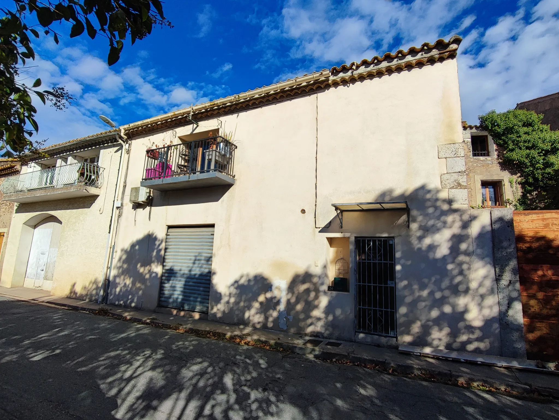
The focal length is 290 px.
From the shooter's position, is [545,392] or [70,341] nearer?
[545,392]

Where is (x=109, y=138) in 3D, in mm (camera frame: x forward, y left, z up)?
(10859, 6408, 2708)

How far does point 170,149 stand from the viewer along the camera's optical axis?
30.7 ft

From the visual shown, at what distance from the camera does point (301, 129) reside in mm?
7539

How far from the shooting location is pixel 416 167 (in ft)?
20.2

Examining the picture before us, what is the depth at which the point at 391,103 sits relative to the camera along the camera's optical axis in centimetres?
665

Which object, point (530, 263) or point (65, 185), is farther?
point (65, 185)

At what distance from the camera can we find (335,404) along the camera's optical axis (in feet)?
12.3

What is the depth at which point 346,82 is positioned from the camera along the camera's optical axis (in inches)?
285

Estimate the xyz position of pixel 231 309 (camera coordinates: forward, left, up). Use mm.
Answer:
(7492, 1252, -2578)

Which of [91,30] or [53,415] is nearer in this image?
[91,30]

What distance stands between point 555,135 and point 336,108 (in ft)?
52.8

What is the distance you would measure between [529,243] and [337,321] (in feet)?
12.7

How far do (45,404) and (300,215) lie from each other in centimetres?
535

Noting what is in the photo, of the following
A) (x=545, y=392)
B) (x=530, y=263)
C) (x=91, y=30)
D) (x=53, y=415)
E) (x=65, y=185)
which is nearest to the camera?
(x=91, y=30)

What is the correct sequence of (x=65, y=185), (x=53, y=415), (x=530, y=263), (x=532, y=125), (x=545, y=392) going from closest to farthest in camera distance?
(x=53, y=415) → (x=545, y=392) → (x=530, y=263) → (x=65, y=185) → (x=532, y=125)

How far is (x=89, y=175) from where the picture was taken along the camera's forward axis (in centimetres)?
1082

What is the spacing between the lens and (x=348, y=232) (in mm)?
6469

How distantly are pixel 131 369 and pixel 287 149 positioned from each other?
18.8 feet

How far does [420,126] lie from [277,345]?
5.55 m

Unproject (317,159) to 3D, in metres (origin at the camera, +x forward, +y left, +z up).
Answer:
(7.14, -0.94, 1.24)

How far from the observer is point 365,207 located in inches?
245

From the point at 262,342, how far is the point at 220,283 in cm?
224
